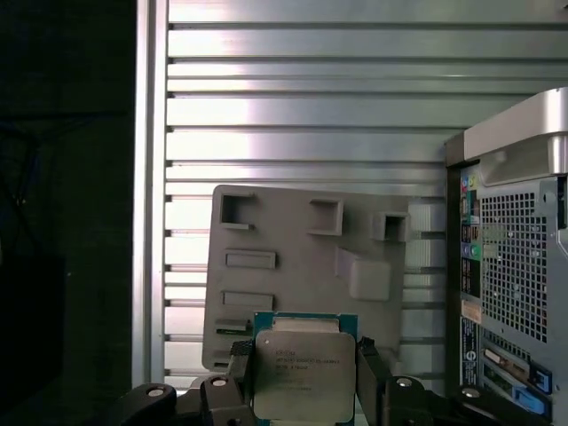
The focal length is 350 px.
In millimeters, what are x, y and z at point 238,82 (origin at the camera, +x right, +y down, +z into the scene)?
(-50, -154, 404)

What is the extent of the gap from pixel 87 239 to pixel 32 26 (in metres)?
0.781

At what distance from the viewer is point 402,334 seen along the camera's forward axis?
39.7 cm

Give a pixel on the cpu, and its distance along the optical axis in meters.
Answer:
(304, 368), 0.148 meters

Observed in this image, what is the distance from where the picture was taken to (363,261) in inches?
10.04

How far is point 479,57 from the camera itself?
0.398 m

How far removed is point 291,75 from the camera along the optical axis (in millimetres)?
403

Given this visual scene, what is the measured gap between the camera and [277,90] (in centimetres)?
40.3

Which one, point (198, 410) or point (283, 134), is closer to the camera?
point (198, 410)

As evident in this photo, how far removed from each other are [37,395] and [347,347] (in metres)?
1.523

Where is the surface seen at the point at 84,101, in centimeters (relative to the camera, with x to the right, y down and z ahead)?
(-69.6, -40.6, 123.1)

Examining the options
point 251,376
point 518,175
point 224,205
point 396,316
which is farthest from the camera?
point 396,316

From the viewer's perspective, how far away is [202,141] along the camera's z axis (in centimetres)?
40.5

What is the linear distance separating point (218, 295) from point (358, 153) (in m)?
0.224

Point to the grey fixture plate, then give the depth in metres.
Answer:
(302, 240), 0.393 metres

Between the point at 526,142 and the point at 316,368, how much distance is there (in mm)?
233

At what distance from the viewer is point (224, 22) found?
40.5cm

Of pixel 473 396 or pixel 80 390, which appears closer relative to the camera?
pixel 473 396

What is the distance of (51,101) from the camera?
1.234 metres
